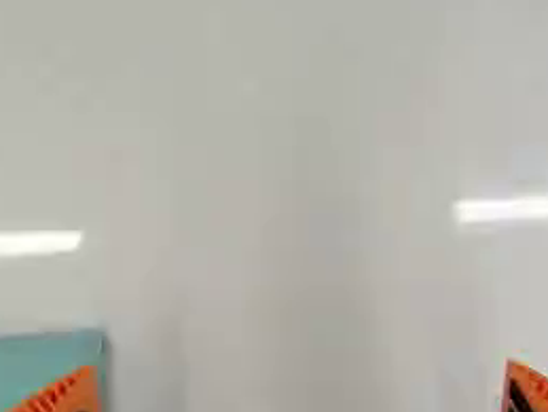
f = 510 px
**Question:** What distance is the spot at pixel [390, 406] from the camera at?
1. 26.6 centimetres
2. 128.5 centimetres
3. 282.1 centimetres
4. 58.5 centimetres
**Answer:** 1.

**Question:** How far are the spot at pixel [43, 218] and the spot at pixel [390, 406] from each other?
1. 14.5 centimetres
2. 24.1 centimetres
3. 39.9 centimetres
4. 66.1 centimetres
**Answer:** 2.

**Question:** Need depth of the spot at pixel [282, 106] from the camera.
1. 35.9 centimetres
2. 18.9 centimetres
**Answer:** 1.

